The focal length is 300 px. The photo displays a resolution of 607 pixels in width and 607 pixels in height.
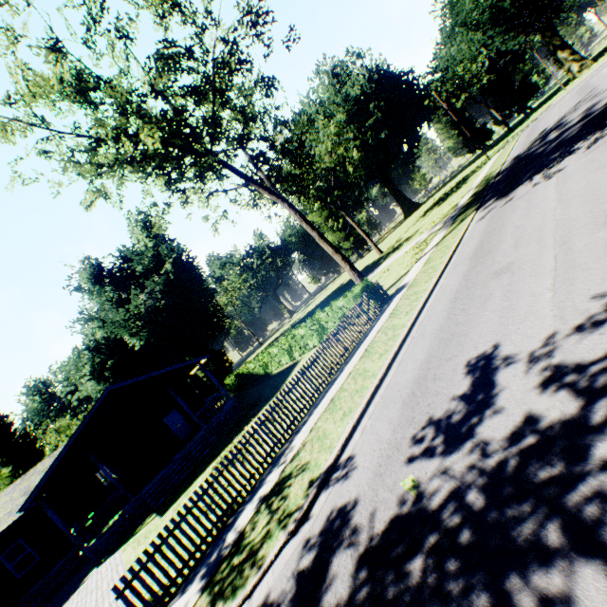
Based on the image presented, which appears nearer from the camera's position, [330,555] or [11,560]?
[330,555]

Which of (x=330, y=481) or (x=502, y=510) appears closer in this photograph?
(x=502, y=510)

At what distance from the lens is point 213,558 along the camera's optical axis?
7.19 m

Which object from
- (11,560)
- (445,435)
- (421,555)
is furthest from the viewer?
(11,560)

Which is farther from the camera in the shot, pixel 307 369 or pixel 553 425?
pixel 307 369

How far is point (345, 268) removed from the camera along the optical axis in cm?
1900

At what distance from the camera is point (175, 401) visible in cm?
2375

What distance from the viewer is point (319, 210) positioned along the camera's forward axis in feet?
238

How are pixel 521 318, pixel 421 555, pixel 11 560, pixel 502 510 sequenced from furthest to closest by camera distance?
1. pixel 11 560
2. pixel 521 318
3. pixel 421 555
4. pixel 502 510

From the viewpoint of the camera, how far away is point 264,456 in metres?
9.67

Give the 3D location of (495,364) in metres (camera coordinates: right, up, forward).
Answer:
(3.62, -1.15, 5.72)

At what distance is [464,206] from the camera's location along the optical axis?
78.2 feet

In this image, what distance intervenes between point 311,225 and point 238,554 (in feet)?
52.7

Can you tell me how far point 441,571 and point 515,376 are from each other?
125 inches

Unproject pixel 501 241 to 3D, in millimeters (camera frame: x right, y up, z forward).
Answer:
(7289, 2290, 11188)

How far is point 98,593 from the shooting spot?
11.5 metres

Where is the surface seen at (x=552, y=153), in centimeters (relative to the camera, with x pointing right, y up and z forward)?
(1404, 847, 1711)

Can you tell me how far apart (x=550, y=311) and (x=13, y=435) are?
66.6m

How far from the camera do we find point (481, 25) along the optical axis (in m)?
46.2

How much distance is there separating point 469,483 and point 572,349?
264 centimetres

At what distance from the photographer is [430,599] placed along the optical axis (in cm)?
331

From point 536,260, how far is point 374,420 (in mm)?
5970

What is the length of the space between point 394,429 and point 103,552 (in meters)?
17.3
